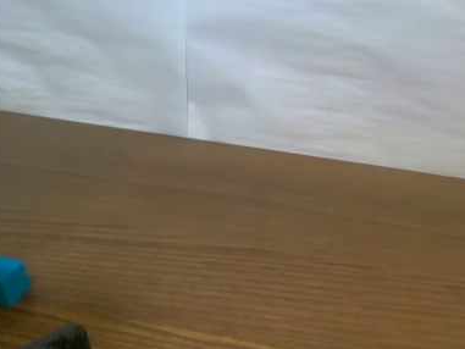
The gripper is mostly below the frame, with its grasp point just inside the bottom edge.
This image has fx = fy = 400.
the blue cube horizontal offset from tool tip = Left by 0.22 metres.
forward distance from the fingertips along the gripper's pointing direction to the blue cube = 0.18 metres.
